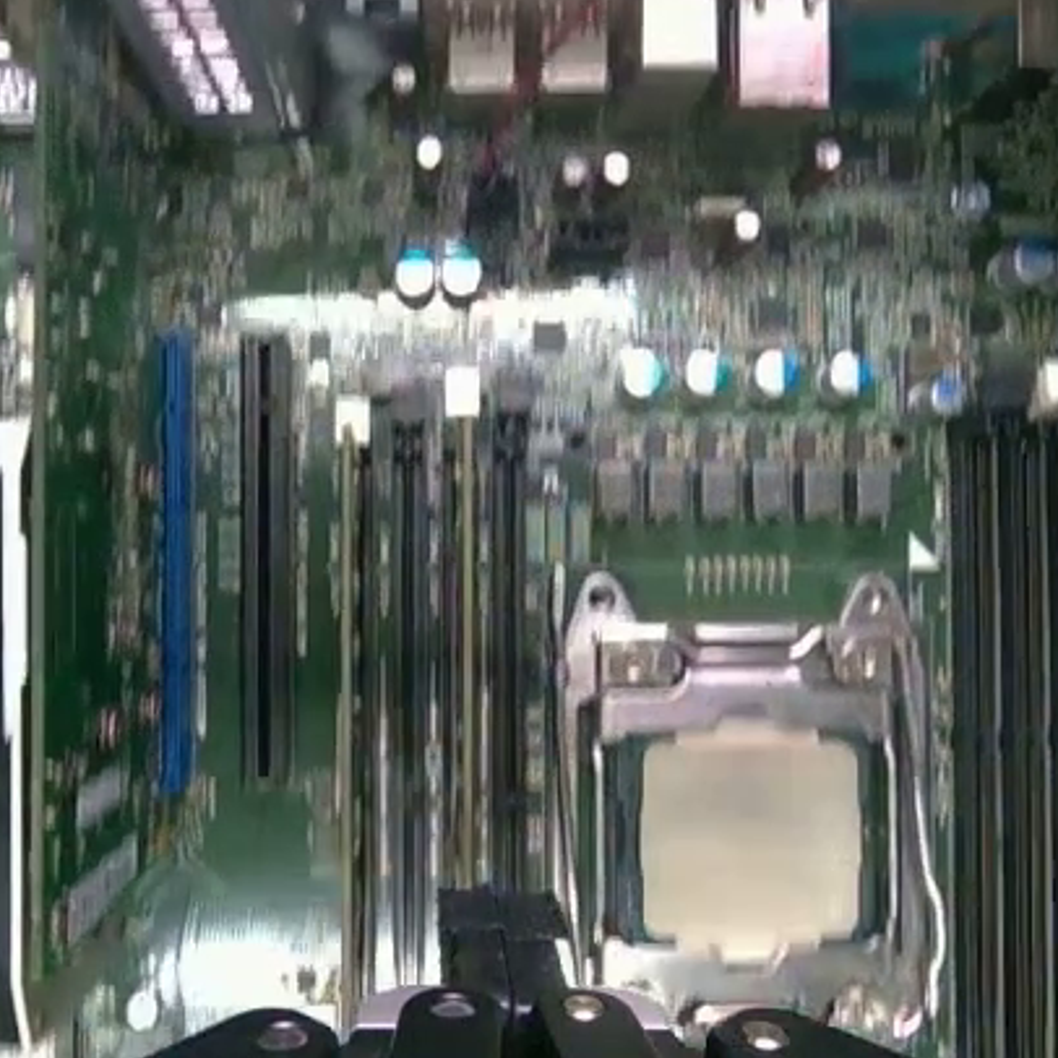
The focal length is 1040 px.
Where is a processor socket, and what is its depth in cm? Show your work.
Position in the image: (749, 827)
Edge pixels: (577, 806), (926, 806)
Size in the image = 926 − 577 = 349 px
True size ≈ 7.0 cm
Distance = focal length × true size / size in the image = 1040 × 7.0 / 349 = 20.9 cm
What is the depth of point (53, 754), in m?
0.14
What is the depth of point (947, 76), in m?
0.21
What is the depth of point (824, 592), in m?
0.21
